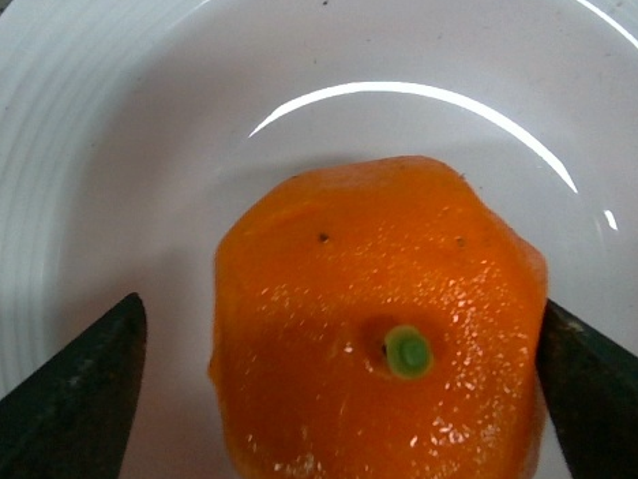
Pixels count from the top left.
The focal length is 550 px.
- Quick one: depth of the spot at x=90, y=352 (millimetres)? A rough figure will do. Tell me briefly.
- 80mm.
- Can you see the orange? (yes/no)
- Yes.
